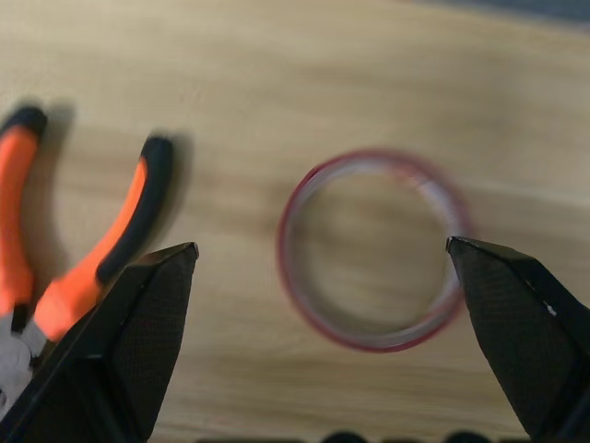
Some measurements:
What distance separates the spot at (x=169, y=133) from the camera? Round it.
about 18 centimeters
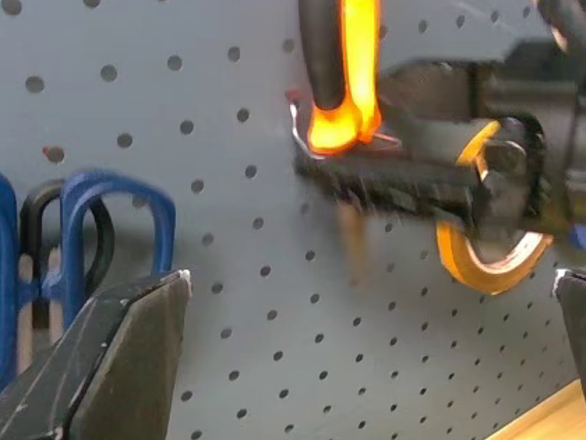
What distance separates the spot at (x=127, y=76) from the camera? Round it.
about 21 centimeters
